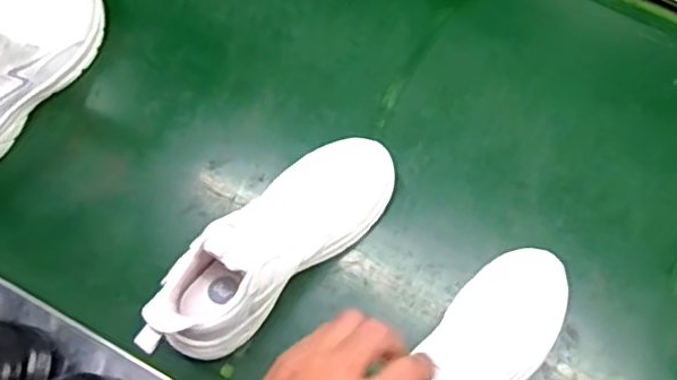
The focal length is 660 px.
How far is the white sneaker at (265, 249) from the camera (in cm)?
59.1
